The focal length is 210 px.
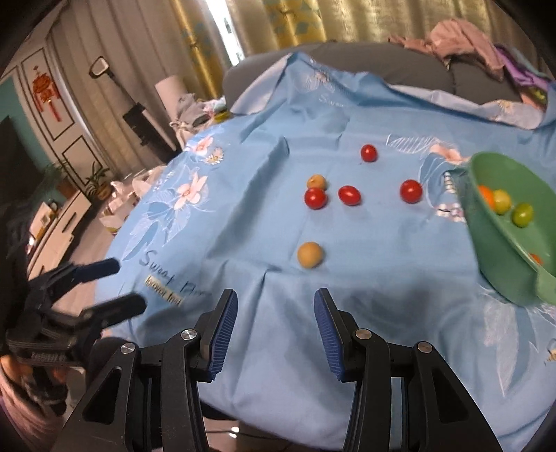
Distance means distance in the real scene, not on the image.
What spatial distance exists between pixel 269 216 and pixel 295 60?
53.2 centimetres

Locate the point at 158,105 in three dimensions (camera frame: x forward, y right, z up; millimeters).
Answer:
(1104, -812, 914)

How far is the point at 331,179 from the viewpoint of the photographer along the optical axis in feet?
0.999

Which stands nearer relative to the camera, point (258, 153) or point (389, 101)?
point (258, 153)

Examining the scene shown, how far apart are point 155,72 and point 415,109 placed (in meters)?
1.431

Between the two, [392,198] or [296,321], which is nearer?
[296,321]

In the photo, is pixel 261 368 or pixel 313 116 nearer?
pixel 261 368

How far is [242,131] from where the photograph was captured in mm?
473

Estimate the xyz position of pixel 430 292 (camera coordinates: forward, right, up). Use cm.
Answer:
(13.6, 12.4, -4.4)

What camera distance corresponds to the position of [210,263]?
220 mm

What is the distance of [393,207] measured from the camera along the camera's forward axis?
0.792 feet

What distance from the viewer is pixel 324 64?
0.447 meters

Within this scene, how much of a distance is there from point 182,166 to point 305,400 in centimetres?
49.9

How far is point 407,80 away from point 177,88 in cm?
109.5

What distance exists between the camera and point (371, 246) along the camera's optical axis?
0.216 m

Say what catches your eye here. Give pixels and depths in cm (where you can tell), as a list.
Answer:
- orange fruit [485, 196]
- green bowl [504, 243]
- small tan fruit [316, 182]: 28.0 cm
- larger tan fruit [310, 255]: 21.0 cm

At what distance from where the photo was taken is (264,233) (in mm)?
267

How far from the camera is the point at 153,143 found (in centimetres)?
115.0
